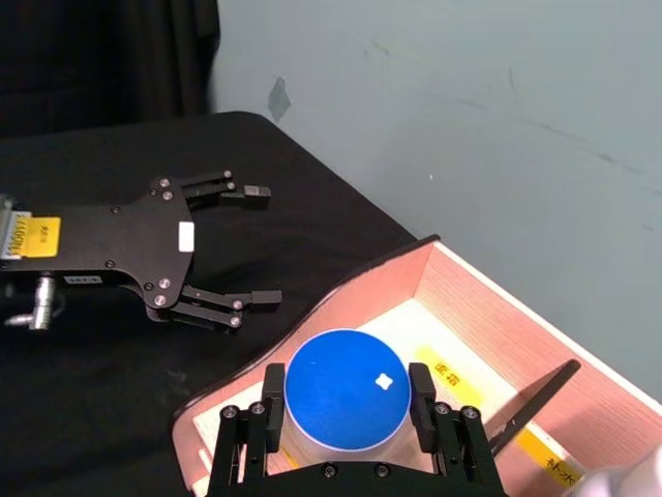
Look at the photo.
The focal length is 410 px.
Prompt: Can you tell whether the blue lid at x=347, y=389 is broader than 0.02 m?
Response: yes

